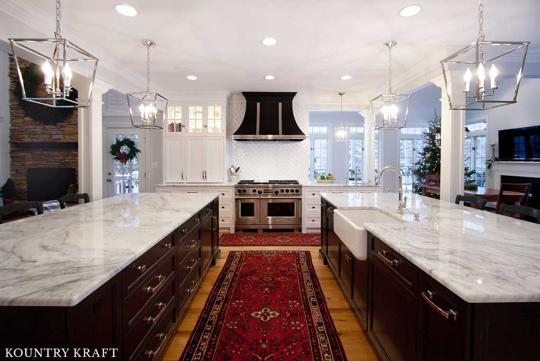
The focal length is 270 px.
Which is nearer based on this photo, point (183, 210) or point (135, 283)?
point (135, 283)

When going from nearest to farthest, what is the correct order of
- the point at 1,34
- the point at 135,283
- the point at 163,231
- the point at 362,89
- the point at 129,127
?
1. the point at 135,283
2. the point at 163,231
3. the point at 1,34
4. the point at 362,89
5. the point at 129,127

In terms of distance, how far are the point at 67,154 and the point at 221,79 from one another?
13.5 feet

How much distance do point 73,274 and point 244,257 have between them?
109 inches

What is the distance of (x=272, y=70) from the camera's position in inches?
156

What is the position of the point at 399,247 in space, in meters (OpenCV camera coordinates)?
(0.65, 0.33, 1.35)

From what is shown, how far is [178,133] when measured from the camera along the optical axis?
5227mm

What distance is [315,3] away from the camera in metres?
2.27

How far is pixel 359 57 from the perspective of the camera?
137 inches

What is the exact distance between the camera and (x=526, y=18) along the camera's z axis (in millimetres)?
2494

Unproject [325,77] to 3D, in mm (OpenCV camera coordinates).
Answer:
(882, -1635, 4270)

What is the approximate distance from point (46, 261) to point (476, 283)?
5.49 feet

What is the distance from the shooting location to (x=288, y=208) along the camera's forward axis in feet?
16.5

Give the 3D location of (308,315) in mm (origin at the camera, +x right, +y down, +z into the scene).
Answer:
(325, 1131, 2260)

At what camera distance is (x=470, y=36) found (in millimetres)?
2859

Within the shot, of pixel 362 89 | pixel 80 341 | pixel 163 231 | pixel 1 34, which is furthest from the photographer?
pixel 362 89

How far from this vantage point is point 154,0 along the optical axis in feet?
7.34

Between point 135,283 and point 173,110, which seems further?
point 173,110

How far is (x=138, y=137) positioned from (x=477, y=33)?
254 inches

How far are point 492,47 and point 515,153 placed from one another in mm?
4380

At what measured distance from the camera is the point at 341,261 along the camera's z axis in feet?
8.47

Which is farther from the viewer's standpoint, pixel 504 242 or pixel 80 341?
pixel 504 242

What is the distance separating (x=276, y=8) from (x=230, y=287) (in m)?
2.67
